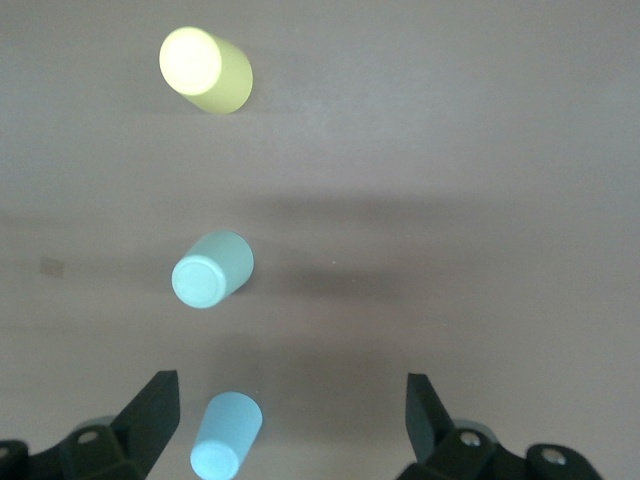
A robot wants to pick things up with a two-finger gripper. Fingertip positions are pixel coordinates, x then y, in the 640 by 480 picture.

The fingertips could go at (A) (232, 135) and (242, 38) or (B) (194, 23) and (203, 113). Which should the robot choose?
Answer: B

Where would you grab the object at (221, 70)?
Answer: [[187, 110], [225, 29]]

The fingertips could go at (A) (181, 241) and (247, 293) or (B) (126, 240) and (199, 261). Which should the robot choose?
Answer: A

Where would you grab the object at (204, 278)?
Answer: [[182, 244], [238, 299]]

